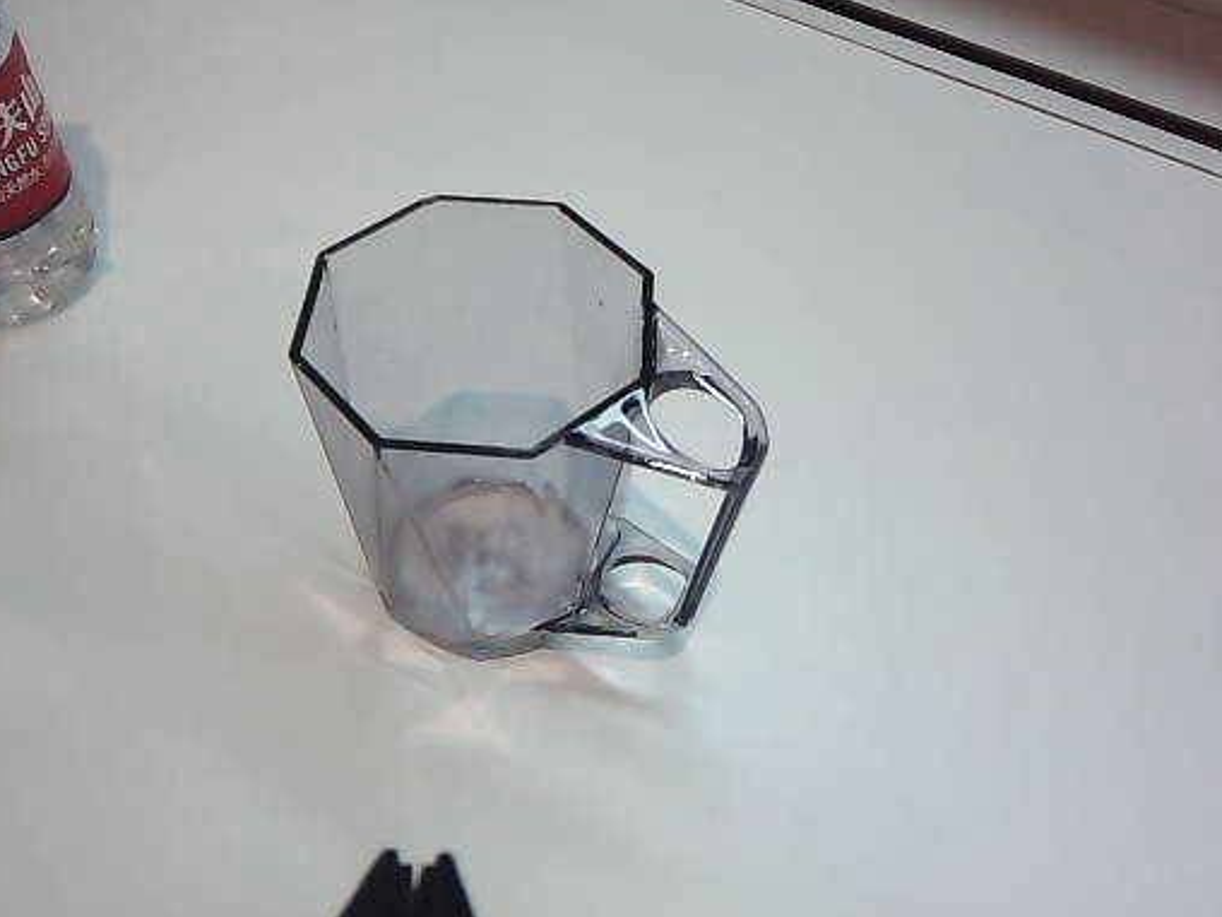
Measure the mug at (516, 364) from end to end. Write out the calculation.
True size ≈ 12.1 cm
Opposite edges: (453, 196), (620, 637)
Size in the image = √((620 - 453)² + (637 - 196)²) = 472 px
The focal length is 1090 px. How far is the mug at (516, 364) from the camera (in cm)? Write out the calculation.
Depth = focal length × true size / size in the image = 1090 × 12.1 / 472 = 27.9 cm
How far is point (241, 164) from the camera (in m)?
0.422
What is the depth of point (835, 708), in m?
0.290
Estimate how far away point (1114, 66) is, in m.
0.461
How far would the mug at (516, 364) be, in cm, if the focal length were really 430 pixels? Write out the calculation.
Depth = focal length × true size / size in the image = 430 × 12.1 / 472 = 11.0 cm
